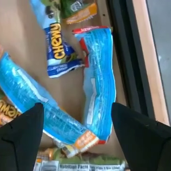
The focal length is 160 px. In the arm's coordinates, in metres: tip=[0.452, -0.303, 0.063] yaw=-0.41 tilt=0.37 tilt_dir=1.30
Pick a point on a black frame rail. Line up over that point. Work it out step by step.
Black frame rail: pixel (124, 56)
Spot straight below the gripper: (79, 101)
Error right in the image ≈ 0.044 m
Error up in the image ≈ 0.046 m
Image right, in the arm's axes = (cos(yaw), sin(yaw)) = (cos(-0.41), sin(-0.41)) = (0.917, -0.399)
Image up, in the arm's axes = (-sin(yaw), cos(yaw)) = (0.399, 0.917)
Move = error right × image right + error up × image up = 0.044 × (0.917, -0.399) + 0.046 × (0.399, 0.917) = (0.059, 0.025) m
New position = tip + move = (0.452, -0.303) + (0.059, 0.025) = (0.511, -0.278) m
Distance to move = √(0.059² + 0.025²) = 0.064 m
Lined up already (within 0.02 m)? 0.064 ≥ 0.02, so no
